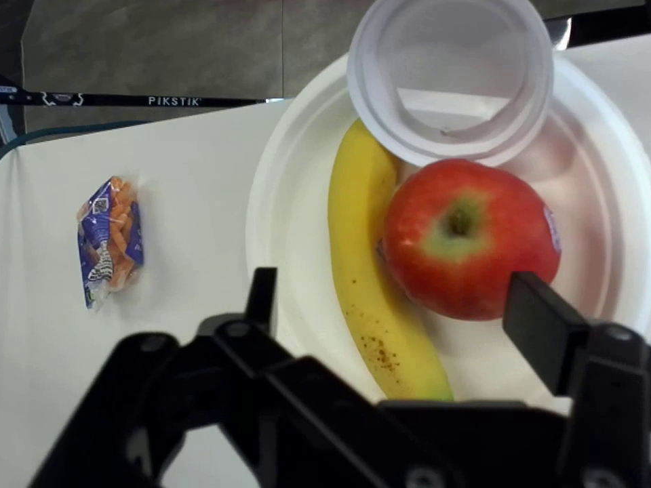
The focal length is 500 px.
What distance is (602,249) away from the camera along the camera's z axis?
218mm

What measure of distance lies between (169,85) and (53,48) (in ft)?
3.154

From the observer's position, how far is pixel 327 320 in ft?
1.023

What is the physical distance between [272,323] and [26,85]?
115.70 inches

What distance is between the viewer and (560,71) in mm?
217

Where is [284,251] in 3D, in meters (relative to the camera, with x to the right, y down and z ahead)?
(-0.028, 0.005, 0.329)

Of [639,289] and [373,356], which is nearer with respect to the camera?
[639,289]

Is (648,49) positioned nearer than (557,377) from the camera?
No

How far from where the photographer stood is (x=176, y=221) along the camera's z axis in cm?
40.4

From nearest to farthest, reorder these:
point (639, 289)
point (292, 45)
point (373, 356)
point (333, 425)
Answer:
1. point (333, 425)
2. point (639, 289)
3. point (373, 356)
4. point (292, 45)

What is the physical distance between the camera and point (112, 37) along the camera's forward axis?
2021mm

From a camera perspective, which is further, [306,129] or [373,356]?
[306,129]

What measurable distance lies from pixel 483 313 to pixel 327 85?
16.6 cm

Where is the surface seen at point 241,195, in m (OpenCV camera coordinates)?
(-0.062, -0.035, 0.359)

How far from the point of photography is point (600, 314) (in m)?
0.219

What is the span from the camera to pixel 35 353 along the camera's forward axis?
56.5 cm

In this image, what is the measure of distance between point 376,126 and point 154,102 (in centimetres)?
80.5

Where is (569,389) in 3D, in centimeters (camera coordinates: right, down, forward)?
(6.3, 3.8, 13.3)

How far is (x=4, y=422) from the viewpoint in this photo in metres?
0.625

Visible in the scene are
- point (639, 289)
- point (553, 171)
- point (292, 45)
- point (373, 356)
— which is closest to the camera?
point (639, 289)

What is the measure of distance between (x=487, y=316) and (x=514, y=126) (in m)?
0.090

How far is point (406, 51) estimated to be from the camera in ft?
0.798

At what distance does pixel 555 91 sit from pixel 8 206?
611 millimetres
